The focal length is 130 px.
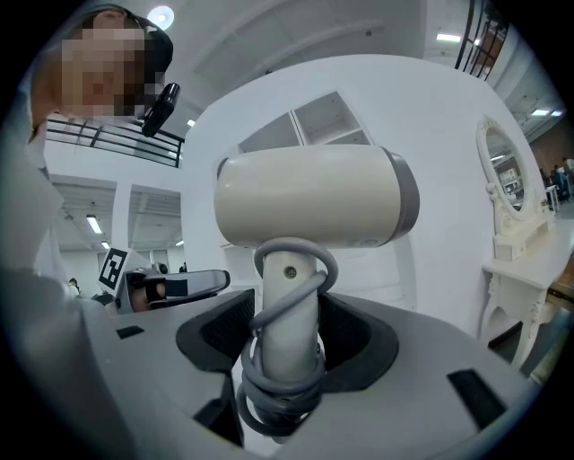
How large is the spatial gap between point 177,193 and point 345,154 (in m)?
2.563

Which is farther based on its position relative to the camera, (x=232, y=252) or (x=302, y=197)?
(x=232, y=252)

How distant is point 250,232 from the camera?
0.082 metres

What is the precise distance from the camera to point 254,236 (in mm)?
83

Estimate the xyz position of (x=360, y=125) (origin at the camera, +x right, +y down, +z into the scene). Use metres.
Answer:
(0.321, -0.450, 0.464)

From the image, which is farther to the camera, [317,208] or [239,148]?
[239,148]

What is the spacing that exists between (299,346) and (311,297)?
1.32 inches

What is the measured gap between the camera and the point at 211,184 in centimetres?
135.3

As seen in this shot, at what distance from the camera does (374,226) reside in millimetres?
74

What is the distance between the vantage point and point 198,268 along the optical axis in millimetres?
1453

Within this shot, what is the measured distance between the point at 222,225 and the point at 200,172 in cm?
194.3

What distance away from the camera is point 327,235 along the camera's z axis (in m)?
0.079

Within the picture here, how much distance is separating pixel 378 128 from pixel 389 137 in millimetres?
78

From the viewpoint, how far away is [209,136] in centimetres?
149.1

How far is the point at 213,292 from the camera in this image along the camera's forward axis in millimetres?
148

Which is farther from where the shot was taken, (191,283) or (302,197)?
(191,283)

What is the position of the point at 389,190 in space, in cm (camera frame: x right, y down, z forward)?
(6.0, -2.2, 6.7)
